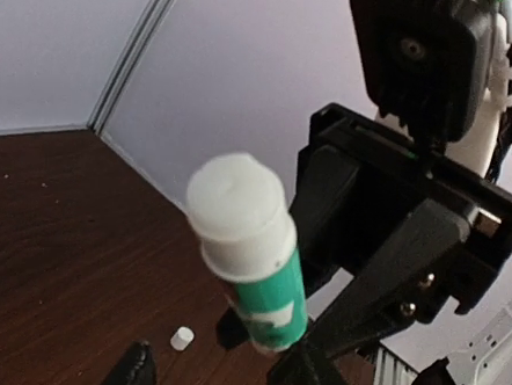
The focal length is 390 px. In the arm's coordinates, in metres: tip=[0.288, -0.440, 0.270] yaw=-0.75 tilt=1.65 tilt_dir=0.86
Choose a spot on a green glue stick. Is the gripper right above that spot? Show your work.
Green glue stick: pixel (240, 220)
Going straight down, the gripper lands at: (225, 360)
Offset right in the image ≈ -0.023 m, after correcting for the viewing angle (in raw pixels, the point is right of the landing spot)
Offset up in the image ≈ -0.015 m, after correcting for the viewing angle (in raw pixels, the point is above the landing spot)
Image right, in the arm's axes = (cos(yaw), sin(yaw)) = (cos(-0.75), sin(-0.75)) = (0.732, -0.682)
Image up, in the arm's axes = (-sin(yaw), cos(yaw)) = (0.682, 0.732)
Move = offset right · image right + offset up · image up = -0.023 · (0.732, -0.682) + (-0.015) · (0.682, 0.732) = (-0.027, 0.005) m
Goal = tip + move = (0.288, -0.440) + (-0.027, 0.005) = (0.261, -0.435) m
Length of the move = √((-0.027)² + 0.005²) = 0.027 m
Lined up (within 0.02 m)? 0.027 ≥ 0.02, so no
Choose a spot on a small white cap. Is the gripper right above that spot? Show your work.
Small white cap: pixel (183, 336)
Going straight down, the gripper lands at: (225, 360)
Offset right in the image ≈ 0.082 m, after correcting for the viewing angle (in raw pixels, the point is left of the landing spot)
Offset up in the image ≈ 0.248 m
Image right, in the arm's axes = (cos(yaw), sin(yaw)) = (cos(-0.75), sin(-0.75)) = (0.732, -0.682)
Image up, in the arm's axes = (-sin(yaw), cos(yaw)) = (0.682, 0.732)
Move = offset right · image right + offset up · image up = 0.082 · (0.732, -0.682) + 0.248 · (0.682, 0.732) = (0.229, 0.126) m
Goal = tip + move = (0.288, -0.440) + (0.229, 0.126) = (0.517, -0.314) m
Length of the move = √(0.229² + 0.126²) = 0.261 m
Lined up (within 0.02 m)? 0.261 ≥ 0.02, so no
